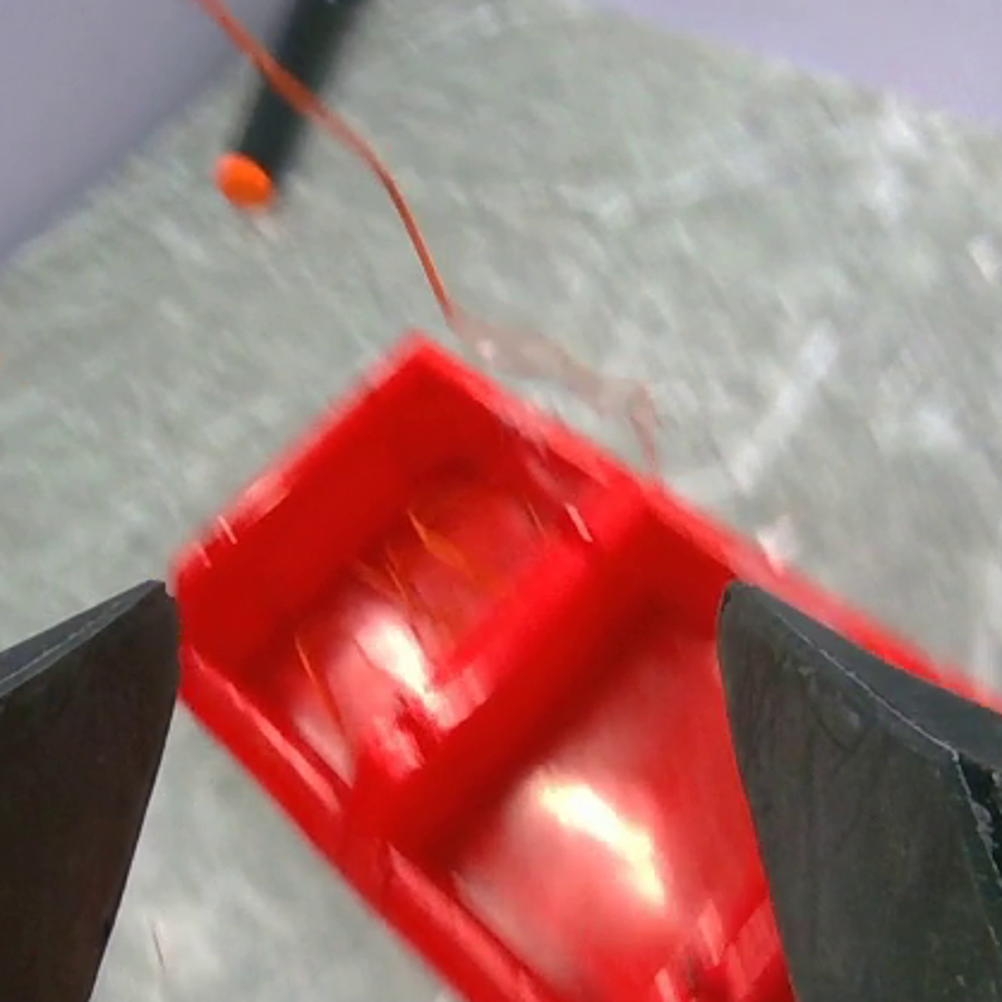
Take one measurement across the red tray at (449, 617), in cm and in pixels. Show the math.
Real size ~ 18.0 cm
Edges: (410, 942), (689, 509)
Size in pixels = sqrt((689 - 410)**2 + (942 - 509)**2) = 515 px
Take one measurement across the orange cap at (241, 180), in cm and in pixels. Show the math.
Real size ~ 3.6 cm
Edges: (221, 160), (265, 204)
Size in pixels = sqrt((265 - 221)**2 + (204 - 160)**2) = 62 px
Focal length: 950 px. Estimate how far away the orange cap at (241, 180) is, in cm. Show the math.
Distance from the camera = focal length * real size / size in pixels = 950 * 3.6 / 62 = 55.2 cm
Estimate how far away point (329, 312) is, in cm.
53.3
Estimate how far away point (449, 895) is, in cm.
35.8
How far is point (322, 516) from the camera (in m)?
0.41
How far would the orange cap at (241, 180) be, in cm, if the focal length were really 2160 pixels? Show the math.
Distance from the camera = focal length * real size / size in pixels = 2160 * 3.6 / 62 = 125.4 cm
